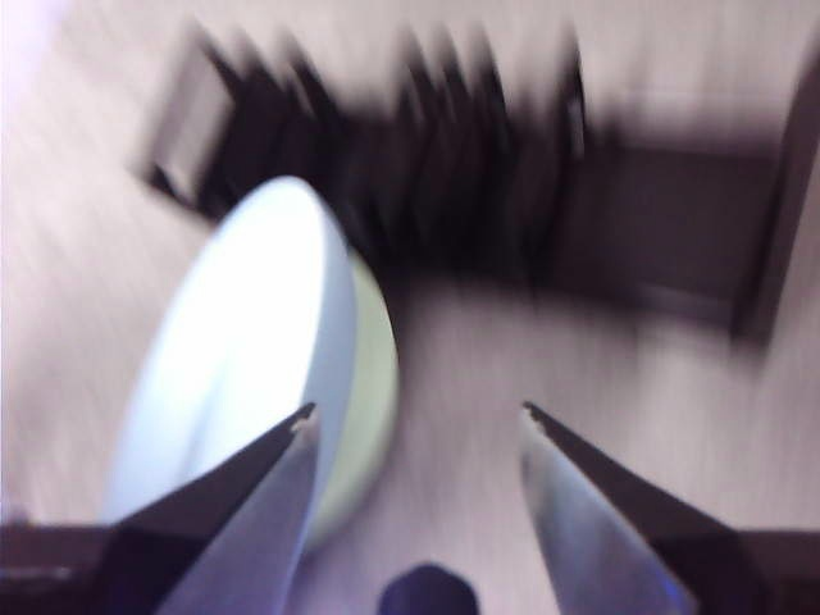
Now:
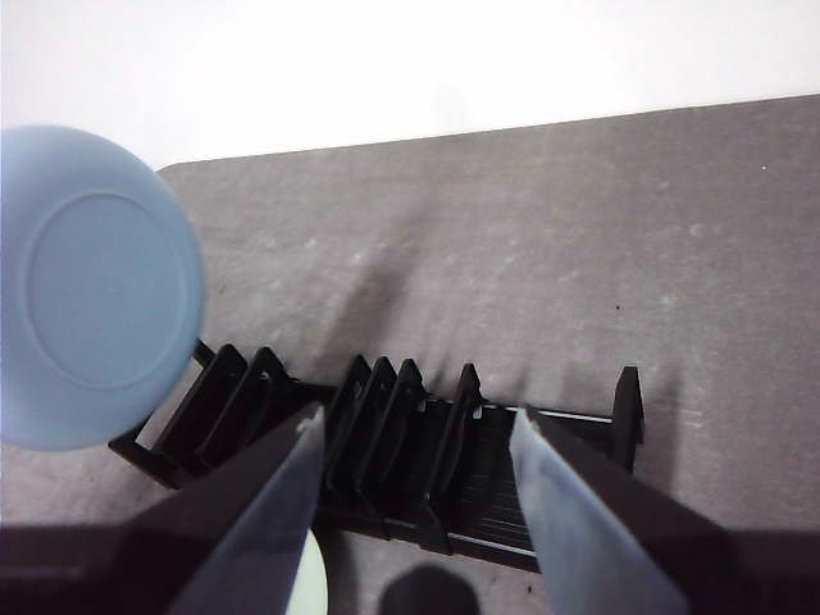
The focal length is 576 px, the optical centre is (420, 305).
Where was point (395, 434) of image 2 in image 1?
[468, 163]
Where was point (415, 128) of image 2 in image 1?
out of view
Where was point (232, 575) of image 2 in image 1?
on the gripper
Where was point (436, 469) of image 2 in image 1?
[524, 201]
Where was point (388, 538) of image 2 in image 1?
[462, 285]
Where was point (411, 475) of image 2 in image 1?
[489, 214]
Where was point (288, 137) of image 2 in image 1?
out of view
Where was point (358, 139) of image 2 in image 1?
out of view
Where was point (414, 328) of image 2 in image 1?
[490, 26]
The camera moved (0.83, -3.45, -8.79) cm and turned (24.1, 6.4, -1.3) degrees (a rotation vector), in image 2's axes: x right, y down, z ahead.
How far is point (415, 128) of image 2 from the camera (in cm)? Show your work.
Match in image 1: out of view, so can't triangulate
Depth ≈ 78.4 cm
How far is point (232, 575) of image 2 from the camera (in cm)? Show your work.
Match in image 1: it moves with the camera, so can't triangulate
Depth ≈ 8.1 cm
